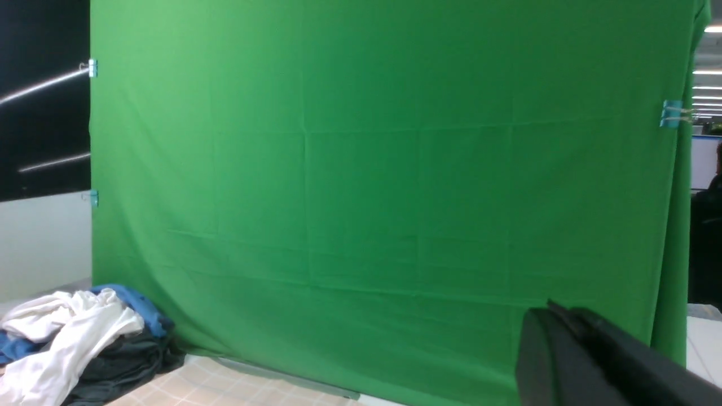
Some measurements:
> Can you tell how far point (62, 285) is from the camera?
Around 46.2 in.
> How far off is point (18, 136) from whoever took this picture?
Somewhere near 43.7 in.
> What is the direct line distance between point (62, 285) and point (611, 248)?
Roughly 45.0 in.
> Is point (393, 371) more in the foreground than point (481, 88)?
No.
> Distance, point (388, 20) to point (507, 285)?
Looks like 16.4 in.
